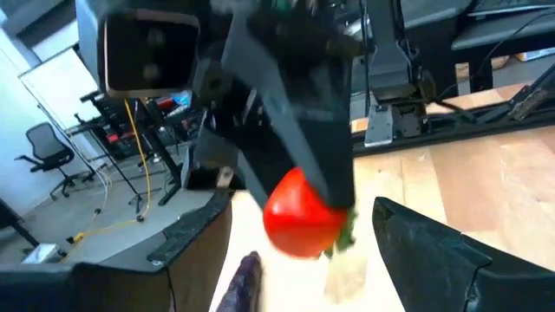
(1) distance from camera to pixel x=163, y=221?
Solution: approximately 2.519 m
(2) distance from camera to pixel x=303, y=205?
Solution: approximately 0.094 m
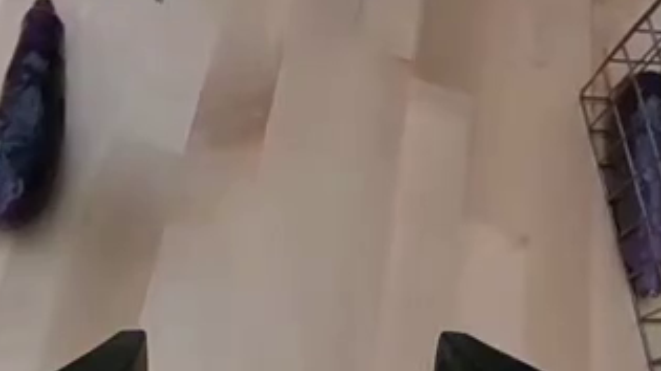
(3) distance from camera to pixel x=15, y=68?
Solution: approximately 0.380 m
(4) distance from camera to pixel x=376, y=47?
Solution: approximately 0.505 m
